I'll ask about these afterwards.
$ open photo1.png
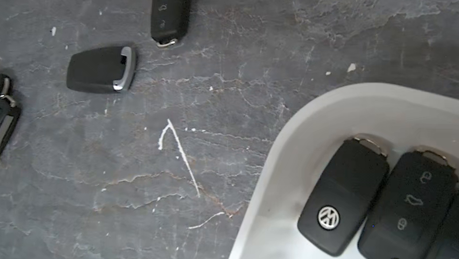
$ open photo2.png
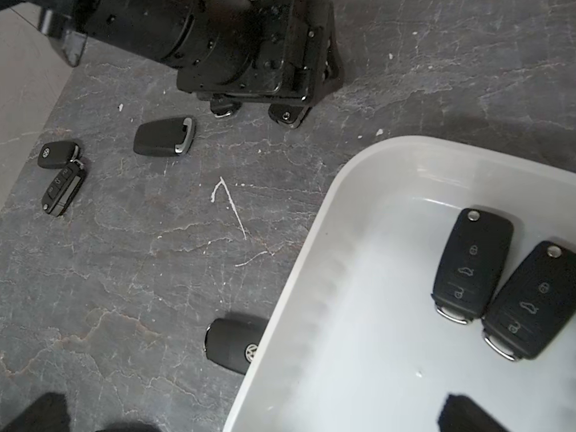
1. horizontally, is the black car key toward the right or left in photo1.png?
Right.
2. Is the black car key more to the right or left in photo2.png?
Right.
